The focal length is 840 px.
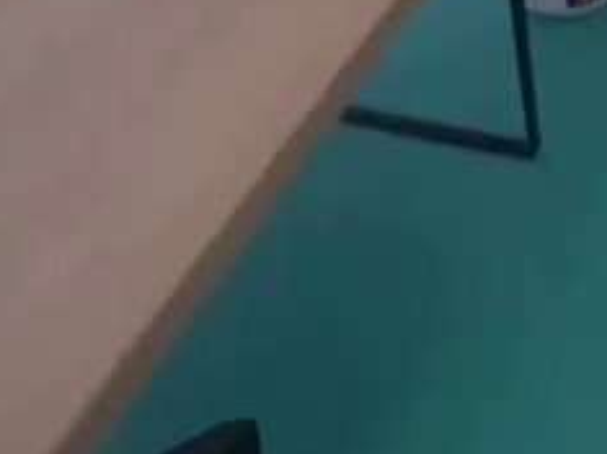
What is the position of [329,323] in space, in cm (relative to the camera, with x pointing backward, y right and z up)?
(-39.1, 1.3, -4.5)

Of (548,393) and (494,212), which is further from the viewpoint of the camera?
(494,212)

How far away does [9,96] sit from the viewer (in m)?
0.32

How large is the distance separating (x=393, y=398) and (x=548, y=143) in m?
0.16

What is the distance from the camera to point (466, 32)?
0.49 m

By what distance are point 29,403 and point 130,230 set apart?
2.22 inches

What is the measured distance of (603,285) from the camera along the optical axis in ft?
1.16

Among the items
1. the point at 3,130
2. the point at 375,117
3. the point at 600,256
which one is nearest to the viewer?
the point at 3,130

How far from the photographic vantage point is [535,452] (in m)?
0.32

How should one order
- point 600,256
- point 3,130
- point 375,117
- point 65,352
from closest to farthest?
point 65,352
point 3,130
point 600,256
point 375,117

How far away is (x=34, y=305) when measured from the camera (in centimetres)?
24.4

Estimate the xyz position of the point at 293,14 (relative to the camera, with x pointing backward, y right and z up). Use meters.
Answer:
(-0.295, -0.002, 0.071)

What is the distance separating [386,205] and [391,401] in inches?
4.46

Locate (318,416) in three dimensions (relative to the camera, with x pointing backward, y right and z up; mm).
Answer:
(-362, 8, -83)

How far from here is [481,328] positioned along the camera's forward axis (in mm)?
362

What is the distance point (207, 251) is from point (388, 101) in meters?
0.26

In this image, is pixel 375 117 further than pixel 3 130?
Yes

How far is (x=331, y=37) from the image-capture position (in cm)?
28.0

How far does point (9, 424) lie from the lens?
21.9cm

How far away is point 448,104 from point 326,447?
0.21m

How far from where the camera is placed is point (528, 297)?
36.3cm

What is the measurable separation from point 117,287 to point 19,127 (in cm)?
9.0
